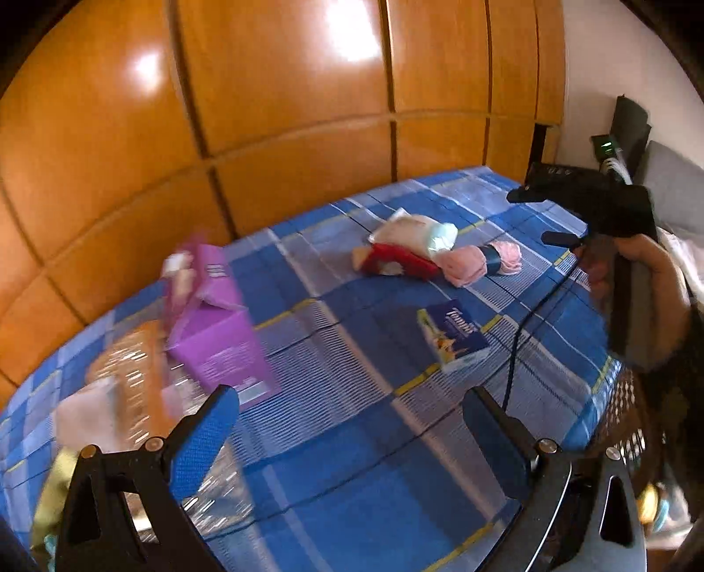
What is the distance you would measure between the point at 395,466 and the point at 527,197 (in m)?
0.284

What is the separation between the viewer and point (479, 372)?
0.247 metres

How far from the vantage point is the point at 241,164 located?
1.290 feet

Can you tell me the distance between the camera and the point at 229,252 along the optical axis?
43.0 centimetres

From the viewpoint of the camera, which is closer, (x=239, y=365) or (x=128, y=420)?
(x=128, y=420)

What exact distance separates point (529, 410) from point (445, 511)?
0.411 feet

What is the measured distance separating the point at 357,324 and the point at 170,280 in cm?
20.1

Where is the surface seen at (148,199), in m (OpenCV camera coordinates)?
(-0.333, -0.177, 0.331)

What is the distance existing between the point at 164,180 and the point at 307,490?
0.469 metres

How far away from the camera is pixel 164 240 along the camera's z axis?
1.279 ft

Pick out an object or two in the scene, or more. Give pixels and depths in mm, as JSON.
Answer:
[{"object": "blue plaid cloth", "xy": [352, 484], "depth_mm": 187}, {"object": "blue Tempo tissue pack", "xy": [453, 337], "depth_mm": 253}, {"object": "pink rolled towel", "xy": [480, 262], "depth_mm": 316}, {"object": "purple box", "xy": [220, 330], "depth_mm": 172}, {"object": "silver tissue holder", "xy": [221, 490], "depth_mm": 139}]

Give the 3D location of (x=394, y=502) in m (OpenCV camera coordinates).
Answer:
(0.036, 0.156, 0.173)

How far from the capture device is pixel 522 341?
263mm

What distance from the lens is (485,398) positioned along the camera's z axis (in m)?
0.092

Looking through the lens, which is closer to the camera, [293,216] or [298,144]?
[298,144]

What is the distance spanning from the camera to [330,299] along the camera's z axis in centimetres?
33.6

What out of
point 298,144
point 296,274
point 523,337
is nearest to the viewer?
point 523,337

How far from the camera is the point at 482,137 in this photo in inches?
24.74
